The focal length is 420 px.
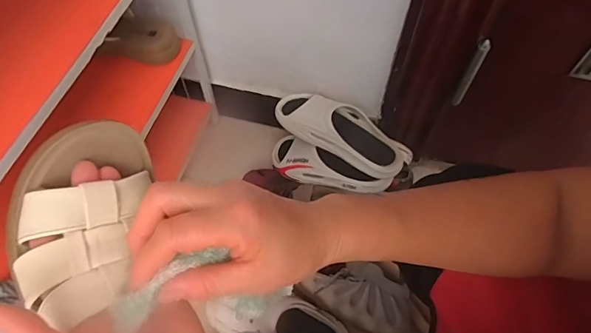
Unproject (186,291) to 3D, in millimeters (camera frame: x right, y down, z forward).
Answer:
(-63, 72, 241)

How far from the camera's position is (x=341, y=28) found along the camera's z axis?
713 millimetres

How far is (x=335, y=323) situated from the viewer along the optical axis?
2.455ft

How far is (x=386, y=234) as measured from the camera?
0.296m

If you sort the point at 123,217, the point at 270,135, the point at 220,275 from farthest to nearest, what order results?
the point at 270,135
the point at 123,217
the point at 220,275

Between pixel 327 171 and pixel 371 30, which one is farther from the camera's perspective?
pixel 327 171

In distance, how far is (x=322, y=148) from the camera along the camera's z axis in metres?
0.806

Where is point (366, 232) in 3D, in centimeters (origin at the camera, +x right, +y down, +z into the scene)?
(4.9, 4.6, 29.0)

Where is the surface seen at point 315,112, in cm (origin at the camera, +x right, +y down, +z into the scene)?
(3.7, -10.2, 79.4)

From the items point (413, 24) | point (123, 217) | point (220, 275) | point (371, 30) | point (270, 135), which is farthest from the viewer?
point (270, 135)

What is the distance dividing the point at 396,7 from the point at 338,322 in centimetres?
54.0

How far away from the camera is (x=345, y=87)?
839mm

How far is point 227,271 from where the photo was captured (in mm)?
247

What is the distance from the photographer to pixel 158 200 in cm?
24.1

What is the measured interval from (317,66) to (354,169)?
213 millimetres

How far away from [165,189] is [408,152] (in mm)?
667

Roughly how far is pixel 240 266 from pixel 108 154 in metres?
0.127

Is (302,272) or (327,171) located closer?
(302,272)

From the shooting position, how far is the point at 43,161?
0.265m

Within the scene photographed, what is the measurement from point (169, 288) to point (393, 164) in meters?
0.590

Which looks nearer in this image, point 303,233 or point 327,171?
point 303,233

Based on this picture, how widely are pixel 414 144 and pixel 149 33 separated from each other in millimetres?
599

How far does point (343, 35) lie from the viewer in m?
0.727
